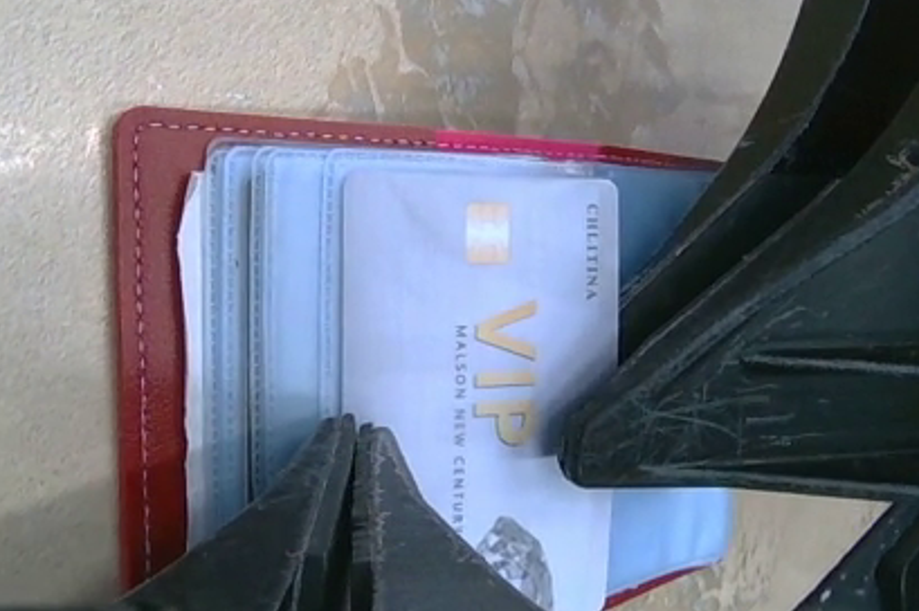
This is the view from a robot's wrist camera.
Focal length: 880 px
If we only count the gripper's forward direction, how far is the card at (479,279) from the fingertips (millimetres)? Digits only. 23
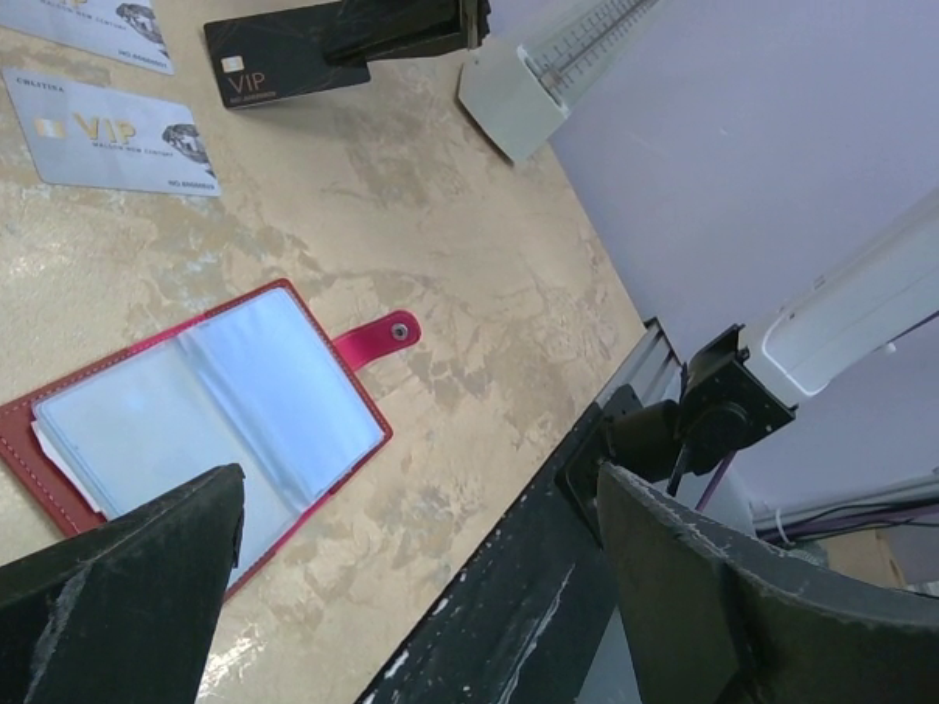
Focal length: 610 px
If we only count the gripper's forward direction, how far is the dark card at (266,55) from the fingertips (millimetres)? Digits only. 283
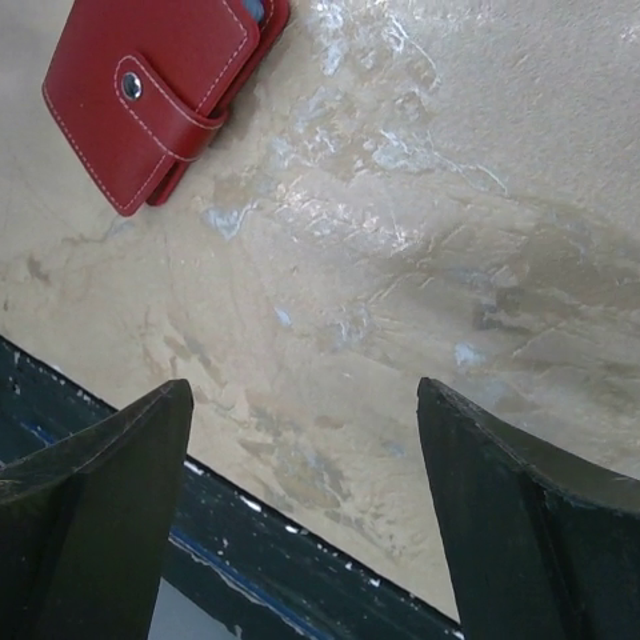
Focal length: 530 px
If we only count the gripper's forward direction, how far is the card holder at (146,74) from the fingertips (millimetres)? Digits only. 103
